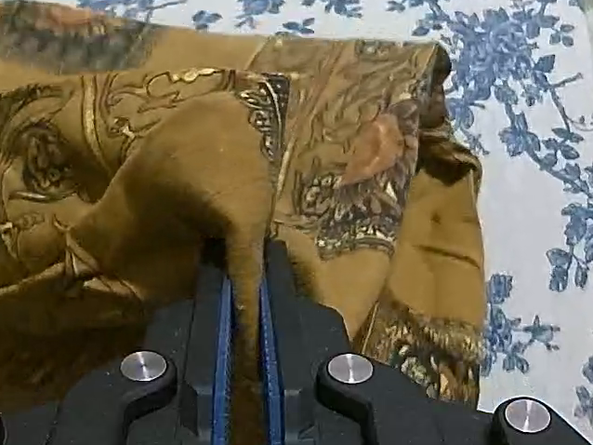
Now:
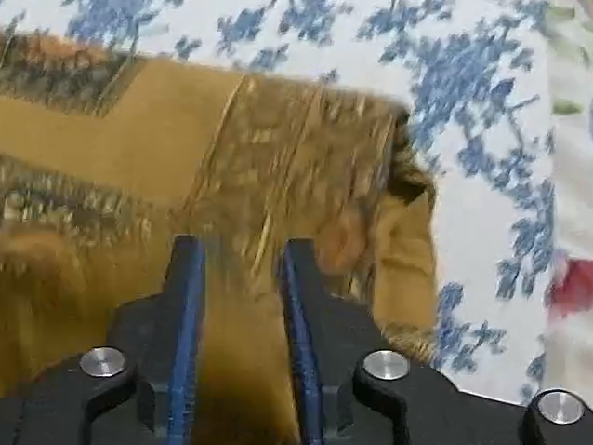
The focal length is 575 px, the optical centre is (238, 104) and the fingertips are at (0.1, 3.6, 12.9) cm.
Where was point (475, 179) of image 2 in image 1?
[520, 160]
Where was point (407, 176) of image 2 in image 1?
[448, 155]
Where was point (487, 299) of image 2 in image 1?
[538, 291]
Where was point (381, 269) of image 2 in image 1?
[421, 258]
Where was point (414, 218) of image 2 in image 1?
[457, 201]
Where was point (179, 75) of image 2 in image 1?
[200, 42]
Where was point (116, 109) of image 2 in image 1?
[133, 79]
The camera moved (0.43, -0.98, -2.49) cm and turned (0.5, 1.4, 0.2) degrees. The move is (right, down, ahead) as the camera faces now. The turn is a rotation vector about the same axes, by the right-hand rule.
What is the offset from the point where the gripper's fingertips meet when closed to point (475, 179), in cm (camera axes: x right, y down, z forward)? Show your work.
Same point in image 1: (520, 160)
Lens distortion: too large to triangulate
Depth ≈ 25.4 cm
Right of the camera ≈ 11.2 cm
Down from the camera ≈ 3.5 cm
Offset = (right, down, depth) - fingertips = (11.2, 3.5, 25.4) - (0.1, 3.6, 12.9) = (11.1, -0.1, 12.5) cm
Between the fingers? no
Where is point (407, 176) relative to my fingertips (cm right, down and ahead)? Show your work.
Same point in image 1: (448, 155)
Lens distortion: too large to triangulate
Depth ≈ 24.4 cm
Right of the camera ≈ 7.4 cm
Down from the camera ≈ 3.2 cm
Offset = (right, down, depth) - fingertips = (7.4, 3.2, 24.4) - (0.1, 3.6, 12.9) = (7.3, -0.4, 11.5) cm
Between the fingers? no
